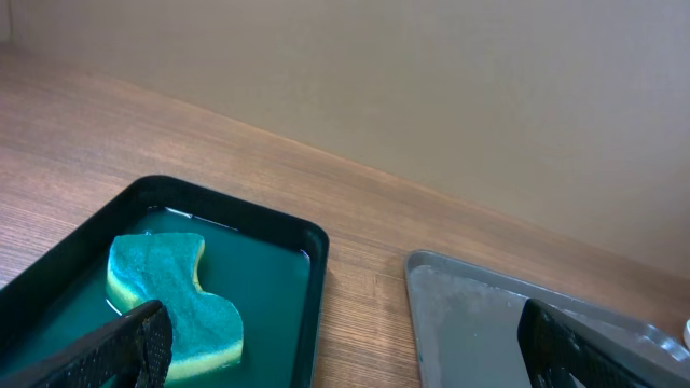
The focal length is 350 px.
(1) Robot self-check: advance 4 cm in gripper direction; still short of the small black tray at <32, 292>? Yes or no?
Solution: Yes
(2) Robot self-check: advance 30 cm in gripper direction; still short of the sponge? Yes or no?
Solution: No
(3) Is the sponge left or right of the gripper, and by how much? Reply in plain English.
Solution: Centering the tool tip on the sponge calls for a sideways translation of 13.9 cm left.
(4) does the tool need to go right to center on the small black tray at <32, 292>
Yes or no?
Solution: No
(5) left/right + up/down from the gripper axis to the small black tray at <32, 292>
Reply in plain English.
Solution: In the end effector's frame, pointing the fingers straight at the small black tray at <32, 292> calls for a shift of 19.4 cm left and 7.7 cm down.
